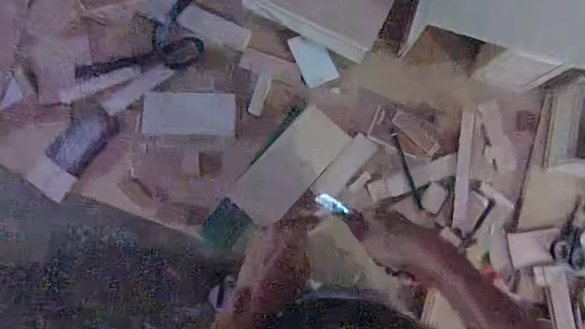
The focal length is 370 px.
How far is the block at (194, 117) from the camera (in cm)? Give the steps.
Endpoints: (142, 113), (236, 116)
Actual span ~ 14.7 cm
Apparent span = sqrt((236 - 142)**2 + (116 - 113)**2) = 94 px
Depth = focal length * actual span / apparent span = 370 * 14.7 / 94 = 57.9 cm
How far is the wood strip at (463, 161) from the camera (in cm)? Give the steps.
Endpoints: (469, 110), (457, 227)
Actual span ~ 18.0 cm
Apparent span = sqrt((469 - 457)**2 + (227 - 110)**2) = 118 px
Depth = focal length * actual span / apparent span = 370 * 18.0 / 118 = 56.4 cm
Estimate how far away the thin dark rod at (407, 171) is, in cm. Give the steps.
Endpoints: (392, 130), (421, 210)
Actual span ~ 12.9 cm
Apparent span = sqrt((421 - 392)**2 + (210 - 130)**2) = 85 px
Depth = focal length * actual span / apparent span = 370 * 12.9 / 85 = 56.2 cm
